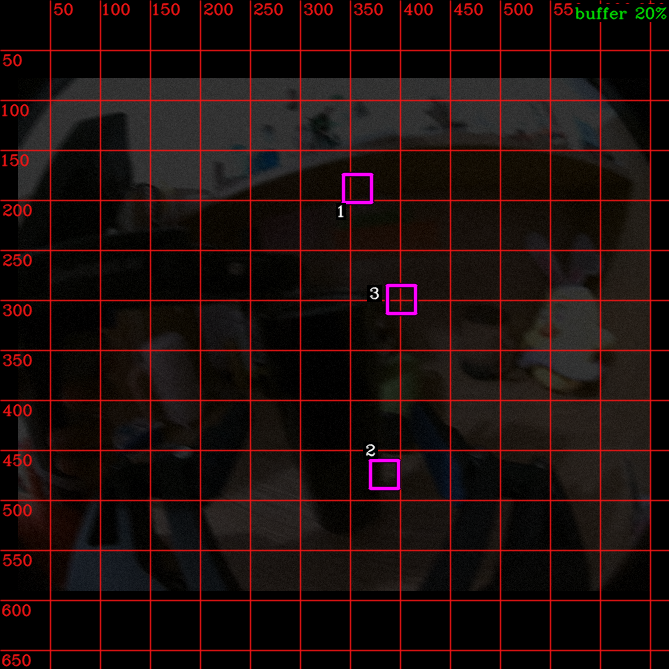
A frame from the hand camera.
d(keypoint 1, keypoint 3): 233 mm.
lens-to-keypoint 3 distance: 472 mm.
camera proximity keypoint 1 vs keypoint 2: Keypoint 2.
